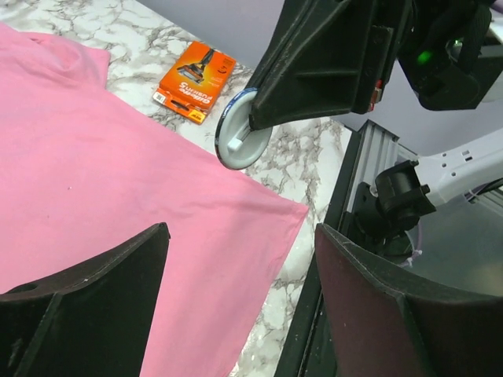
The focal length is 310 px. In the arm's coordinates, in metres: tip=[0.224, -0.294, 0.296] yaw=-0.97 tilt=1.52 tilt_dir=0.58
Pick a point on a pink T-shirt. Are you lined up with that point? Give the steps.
Pink T-shirt: pixel (93, 173)
Going straight down, the gripper lands at: (170, 340)
Offset right in the image ≈ -0.143 m
Offset up in the image ≈ 0.207 m
Image right, in the arm's axes = (cos(yaw), sin(yaw)) = (cos(-0.97), sin(-0.97)) = (0.565, -0.825)
Image up, in the arm's axes = (-sin(yaw), cos(yaw)) = (0.825, 0.565)
Move = offset right × image right + offset up × image up = -0.143 × (0.565, -0.825) + 0.207 × (0.825, 0.565) = (0.090, 0.235) m
Goal = tip + move = (0.224, -0.294) + (0.090, 0.235) = (0.314, -0.059) m
Length of the move = √(0.090² + 0.235²) = 0.252 m
Lined up (within 0.02 m)? 0.252 ≥ 0.02, so no
